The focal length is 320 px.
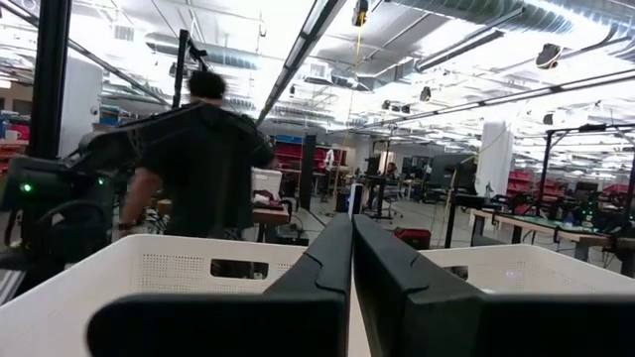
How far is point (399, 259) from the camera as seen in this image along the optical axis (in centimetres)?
7.3

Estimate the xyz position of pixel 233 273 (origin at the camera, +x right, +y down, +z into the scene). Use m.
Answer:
(-0.120, 0.138, 0.464)

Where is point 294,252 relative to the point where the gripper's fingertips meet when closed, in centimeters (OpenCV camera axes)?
(-4.3, 8.9, 35.4)

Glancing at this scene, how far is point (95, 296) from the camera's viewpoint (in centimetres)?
34.1

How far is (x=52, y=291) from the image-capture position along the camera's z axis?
10.76 inches

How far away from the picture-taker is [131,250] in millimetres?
420

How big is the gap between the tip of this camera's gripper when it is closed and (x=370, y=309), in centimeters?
3.3

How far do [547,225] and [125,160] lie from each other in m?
3.240

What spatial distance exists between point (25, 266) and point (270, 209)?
1.540 metres

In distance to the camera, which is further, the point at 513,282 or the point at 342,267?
the point at 513,282

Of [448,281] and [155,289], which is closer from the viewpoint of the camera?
[448,281]

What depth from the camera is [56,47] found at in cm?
60.9

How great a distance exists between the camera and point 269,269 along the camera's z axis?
45.8cm

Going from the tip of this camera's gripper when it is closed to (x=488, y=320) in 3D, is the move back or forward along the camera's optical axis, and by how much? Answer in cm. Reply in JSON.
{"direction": "back", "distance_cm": 7.3}

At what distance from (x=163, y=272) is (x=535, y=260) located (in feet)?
1.777

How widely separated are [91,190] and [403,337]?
0.541 metres

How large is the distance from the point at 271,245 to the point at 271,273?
4.0 centimetres

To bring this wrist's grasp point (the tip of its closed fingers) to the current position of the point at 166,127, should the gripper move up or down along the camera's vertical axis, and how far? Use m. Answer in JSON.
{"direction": "up", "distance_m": 0.127}

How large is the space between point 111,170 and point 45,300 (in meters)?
0.275

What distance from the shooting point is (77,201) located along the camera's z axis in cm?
44.4

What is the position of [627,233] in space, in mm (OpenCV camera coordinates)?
(2735, 488, 2794)

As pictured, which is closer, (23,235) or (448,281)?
(448,281)

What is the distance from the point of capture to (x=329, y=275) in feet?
0.215

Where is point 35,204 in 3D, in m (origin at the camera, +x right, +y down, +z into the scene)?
(-0.382, 0.036, 0.431)

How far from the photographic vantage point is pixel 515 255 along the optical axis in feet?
1.620
